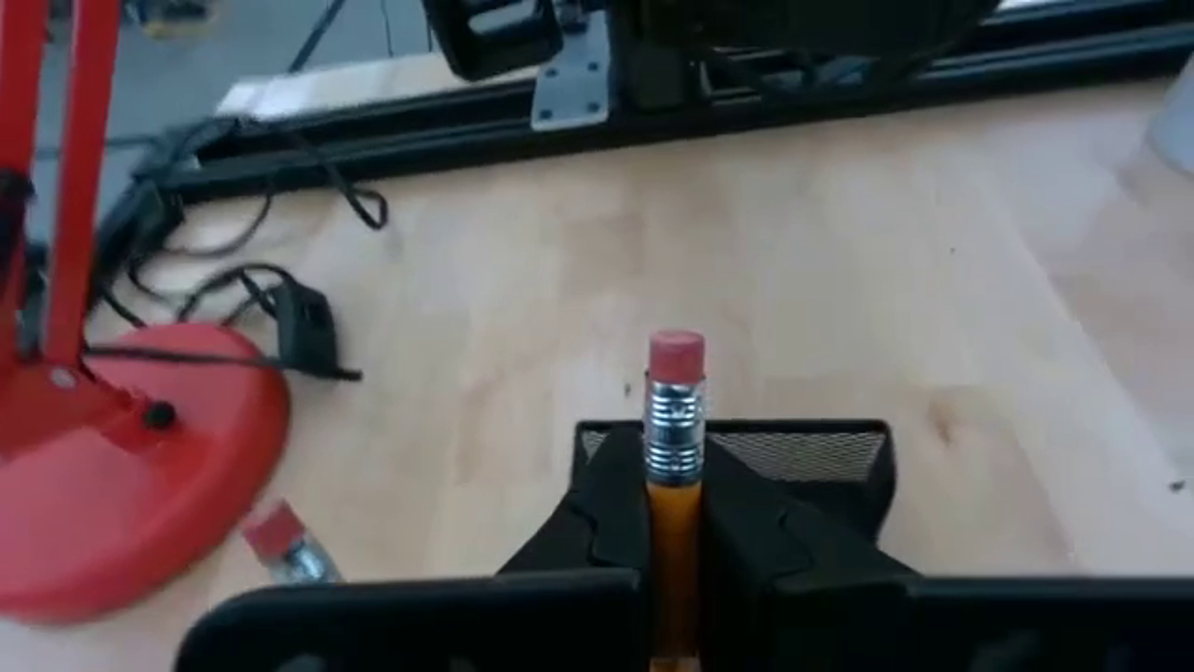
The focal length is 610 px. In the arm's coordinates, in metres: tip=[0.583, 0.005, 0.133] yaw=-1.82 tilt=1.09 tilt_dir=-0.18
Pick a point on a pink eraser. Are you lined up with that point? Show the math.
Pink eraser: pixel (676, 355)
Spot straight below the gripper: (685, 651)
Offset right in the picture ≈ 0.005 m
Offset up in the picture ≈ -0.006 m, after correcting for the viewing angle (in raw pixels, the point is above the landing spot)
Picture right, in the arm's axes = (cos(yaw), sin(yaw)) = (cos(-1.82), sin(-1.82)) = (-0.247, -0.969)
Picture up, in the arm's axes = (-sin(yaw), cos(yaw)) = (0.969, -0.247)
Move = offset right × picture right + offset up × picture up = 0.005 × (-0.247, -0.969) + (-0.006) × (0.969, -0.247) = (-0.007, -0.003) m
New position = tip + move = (0.583, 0.005) + (-0.007, -0.003) = (0.576, 0.002) m
Distance to move = √((-0.007)² + (-0.003)²) = 0.008 m
Lined up (within 0.02 m)? 0.008 < 0.02, so yes
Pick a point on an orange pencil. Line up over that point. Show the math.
Orange pencil: pixel (674, 458)
Spot straight below the gripper: (685, 651)
Offset right in the picture ≈ 0.003 m
Offset up in the picture ≈ -0.017 m, after correcting for the viewing angle (in raw pixels, the point is above the landing spot)
Picture right, in the arm's axes = (cos(yaw), sin(yaw)) = (cos(-1.82), sin(-1.82)) = (-0.247, -0.969)
Picture up, in the arm's axes = (-sin(yaw), cos(yaw)) = (0.969, -0.247)
Move = offset right × picture right + offset up × picture up = 0.003 × (-0.247, -0.969) + (-0.017) × (0.969, -0.247) = (-0.017, 0.001) m
New position = tip + move = (0.583, 0.005) + (-0.017, 0.001) = (0.566, 0.006) m
Distance to move = √((-0.017)² + 0.001²) = 0.017 m
Lined up already (within 0.02 m)? 0.017 < 0.02, so yes
